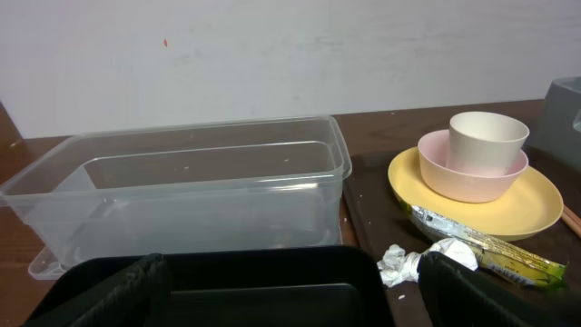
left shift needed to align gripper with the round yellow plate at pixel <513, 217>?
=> no
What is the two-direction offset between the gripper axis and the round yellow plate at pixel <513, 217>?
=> 10 in to the right / 5 in down
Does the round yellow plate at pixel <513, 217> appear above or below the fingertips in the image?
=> above
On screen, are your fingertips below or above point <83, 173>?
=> below
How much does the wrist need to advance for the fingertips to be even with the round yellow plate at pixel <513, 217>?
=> 8 in
